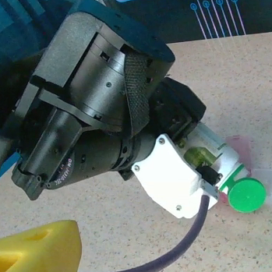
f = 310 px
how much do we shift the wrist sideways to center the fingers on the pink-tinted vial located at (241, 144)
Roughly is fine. Right 8 cm
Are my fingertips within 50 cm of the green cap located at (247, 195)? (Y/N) Y
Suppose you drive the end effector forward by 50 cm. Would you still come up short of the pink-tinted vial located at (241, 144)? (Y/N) N
